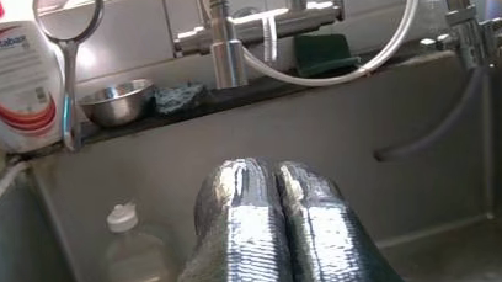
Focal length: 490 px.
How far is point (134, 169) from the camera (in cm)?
54.6
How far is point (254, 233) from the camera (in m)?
0.07
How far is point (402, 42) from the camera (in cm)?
58.6
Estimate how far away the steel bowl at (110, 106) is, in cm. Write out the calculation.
True size ≈ 7.5 cm
Opposite edges: (85, 114), (152, 95)
Size in the image = √((152 - 85)² + (114 - 95)²) = 70 px
Distance = focal length · true size / size in the image = 490 · 7.5 / 70 = 52.5 cm
